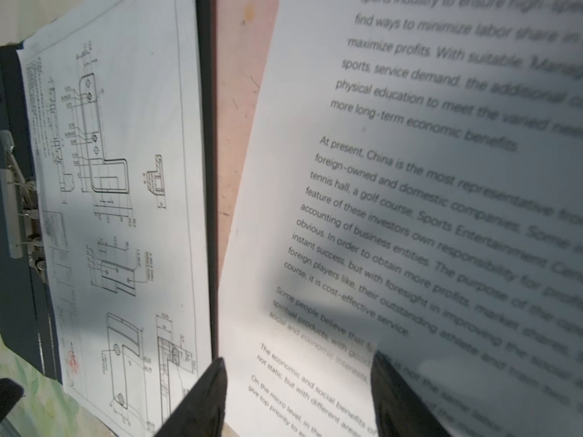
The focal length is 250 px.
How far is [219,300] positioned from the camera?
0.13 metres

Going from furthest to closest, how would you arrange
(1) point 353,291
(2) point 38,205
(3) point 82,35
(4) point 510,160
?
(2) point 38,205 > (3) point 82,35 > (1) point 353,291 > (4) point 510,160

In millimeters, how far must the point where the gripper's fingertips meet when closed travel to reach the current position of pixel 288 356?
18

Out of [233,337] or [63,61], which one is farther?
[63,61]

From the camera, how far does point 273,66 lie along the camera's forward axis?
0.330 feet

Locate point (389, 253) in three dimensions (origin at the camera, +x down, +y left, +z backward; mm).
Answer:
(12, -34, -85)

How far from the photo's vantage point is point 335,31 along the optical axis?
88 millimetres

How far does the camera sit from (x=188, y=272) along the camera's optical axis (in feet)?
0.45

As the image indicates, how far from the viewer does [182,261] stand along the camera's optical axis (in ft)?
0.45

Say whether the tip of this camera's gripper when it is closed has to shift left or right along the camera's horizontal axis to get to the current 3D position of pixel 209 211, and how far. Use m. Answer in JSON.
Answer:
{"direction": "left", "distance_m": 0.042}

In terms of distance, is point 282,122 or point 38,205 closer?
point 282,122

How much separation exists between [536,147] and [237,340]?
0.440 feet

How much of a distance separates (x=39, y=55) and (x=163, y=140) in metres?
0.15

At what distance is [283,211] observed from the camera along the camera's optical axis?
104mm

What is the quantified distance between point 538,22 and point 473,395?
0.331 feet

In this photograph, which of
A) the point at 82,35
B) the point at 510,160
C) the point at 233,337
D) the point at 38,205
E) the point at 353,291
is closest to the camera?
the point at 510,160

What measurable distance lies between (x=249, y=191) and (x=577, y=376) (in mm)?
120

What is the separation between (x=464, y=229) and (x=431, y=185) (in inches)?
0.63

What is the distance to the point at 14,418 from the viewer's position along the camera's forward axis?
383mm

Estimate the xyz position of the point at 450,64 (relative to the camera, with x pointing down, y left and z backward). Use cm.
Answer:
(-4.3, -4.7, -7.4)

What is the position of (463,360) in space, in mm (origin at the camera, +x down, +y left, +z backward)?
(43, -55, -76)

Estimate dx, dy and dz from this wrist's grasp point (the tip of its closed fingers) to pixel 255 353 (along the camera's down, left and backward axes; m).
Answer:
(0.008, 0.018, -0.026)

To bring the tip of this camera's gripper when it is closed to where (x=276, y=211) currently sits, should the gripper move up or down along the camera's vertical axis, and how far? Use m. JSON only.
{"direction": "up", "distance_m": 0.057}

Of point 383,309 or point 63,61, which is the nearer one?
point 383,309

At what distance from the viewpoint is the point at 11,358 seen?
34.7 cm

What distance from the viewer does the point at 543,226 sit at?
66 millimetres
